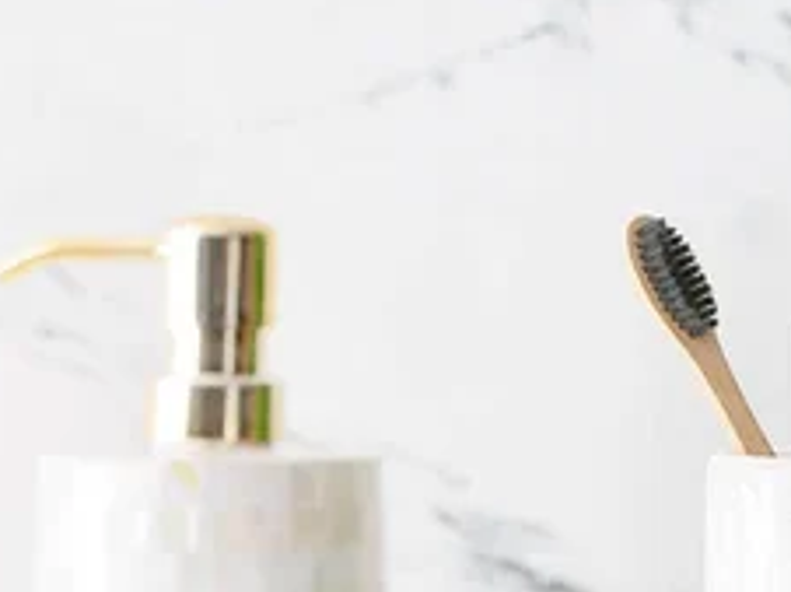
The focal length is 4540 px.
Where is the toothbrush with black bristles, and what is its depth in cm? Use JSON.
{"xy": [691, 320], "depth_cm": 107.2}
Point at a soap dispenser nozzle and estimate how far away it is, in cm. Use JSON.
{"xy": [197, 324], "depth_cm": 121.4}
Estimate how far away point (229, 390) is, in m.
1.21
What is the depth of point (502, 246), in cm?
137.2
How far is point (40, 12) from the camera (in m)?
1.39
